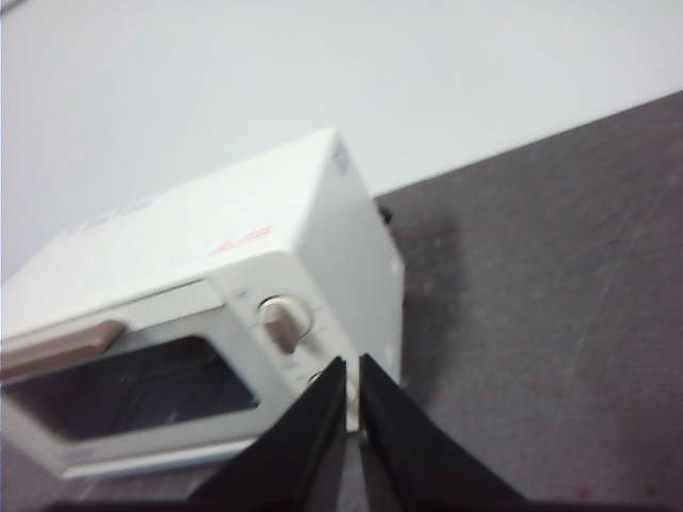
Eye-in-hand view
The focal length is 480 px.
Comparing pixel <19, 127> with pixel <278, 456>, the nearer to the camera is pixel <278, 456>.
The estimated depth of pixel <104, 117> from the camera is 74 cm.
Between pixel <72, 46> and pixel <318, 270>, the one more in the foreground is pixel <318, 270>.
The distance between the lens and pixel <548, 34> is 62 cm.
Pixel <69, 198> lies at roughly 83 cm from the camera.
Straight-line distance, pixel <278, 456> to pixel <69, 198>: 90 cm.
